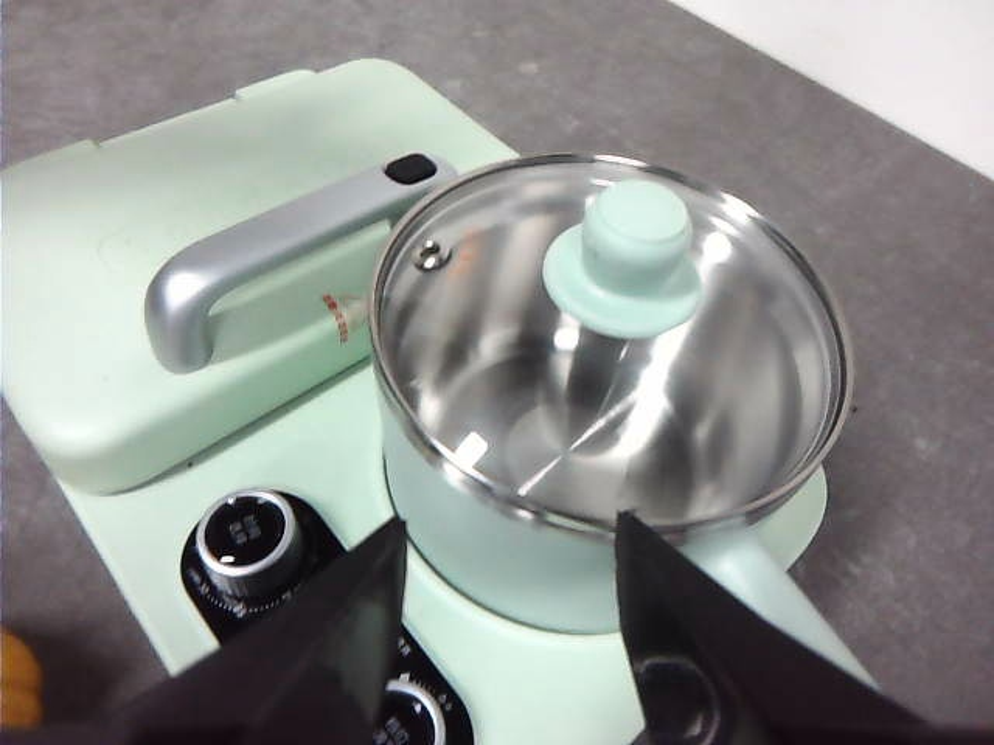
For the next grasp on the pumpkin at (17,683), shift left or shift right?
left
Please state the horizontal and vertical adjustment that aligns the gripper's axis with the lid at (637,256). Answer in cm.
3.5 right / 3.2 up
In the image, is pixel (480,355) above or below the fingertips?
above
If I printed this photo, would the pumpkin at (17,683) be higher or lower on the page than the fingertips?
lower
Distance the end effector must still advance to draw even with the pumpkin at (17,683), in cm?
8.3
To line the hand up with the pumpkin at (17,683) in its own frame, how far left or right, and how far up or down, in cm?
17.2 left / 11.8 down
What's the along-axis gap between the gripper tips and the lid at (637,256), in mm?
87
